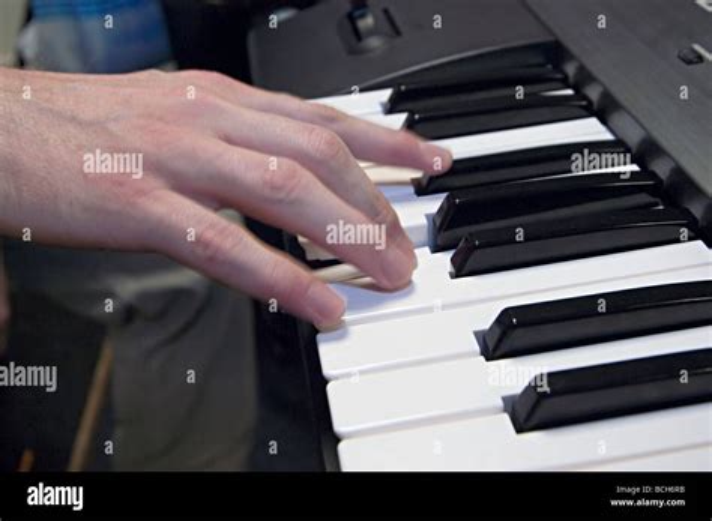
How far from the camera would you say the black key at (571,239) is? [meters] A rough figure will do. 0.46
